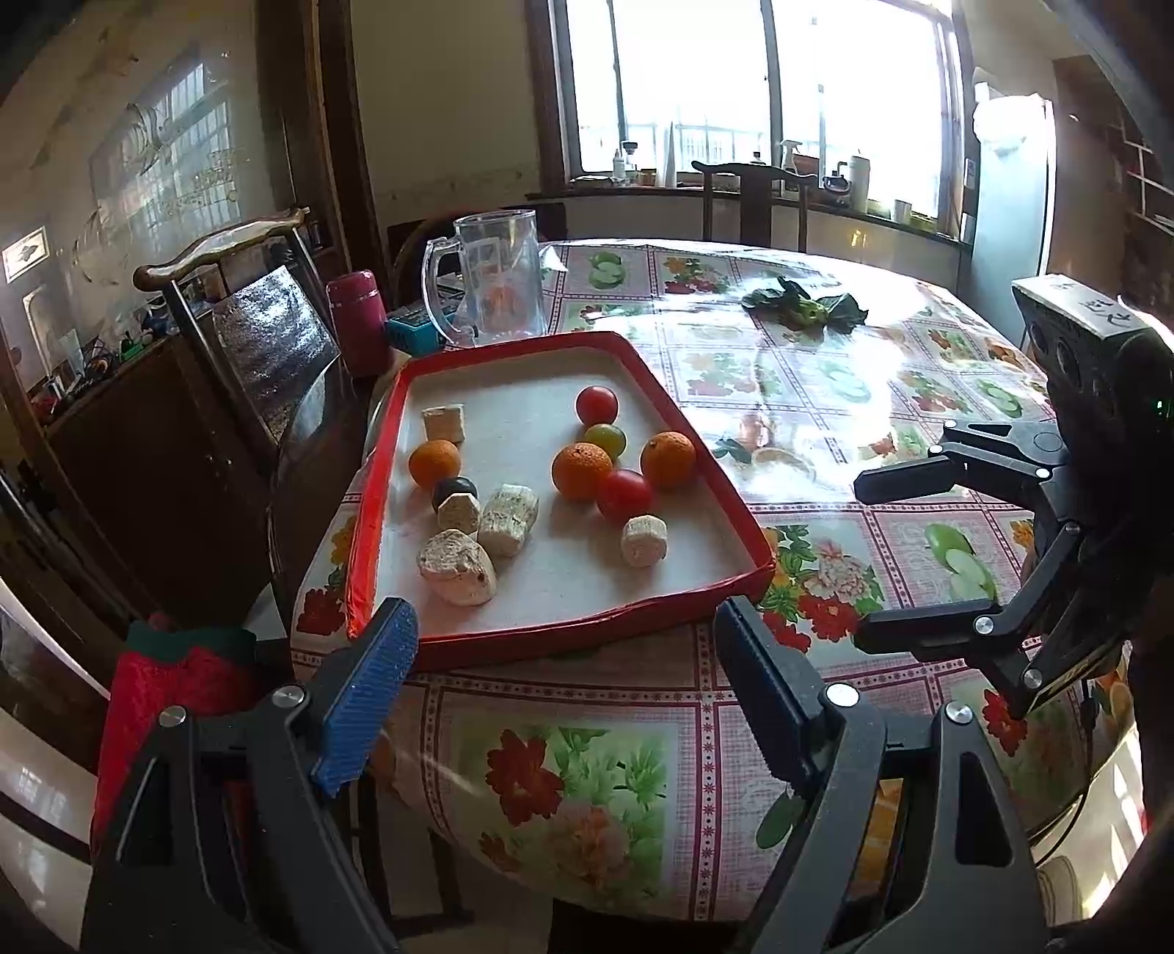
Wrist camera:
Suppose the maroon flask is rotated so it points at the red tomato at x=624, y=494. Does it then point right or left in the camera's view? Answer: right
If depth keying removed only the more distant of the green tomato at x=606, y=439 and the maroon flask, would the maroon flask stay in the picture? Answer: no
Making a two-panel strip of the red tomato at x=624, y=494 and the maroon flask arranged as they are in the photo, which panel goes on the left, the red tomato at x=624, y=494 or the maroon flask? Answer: the maroon flask
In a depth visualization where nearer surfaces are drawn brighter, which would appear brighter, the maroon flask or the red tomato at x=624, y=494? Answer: the red tomato
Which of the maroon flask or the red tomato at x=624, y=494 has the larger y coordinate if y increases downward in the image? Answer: the red tomato
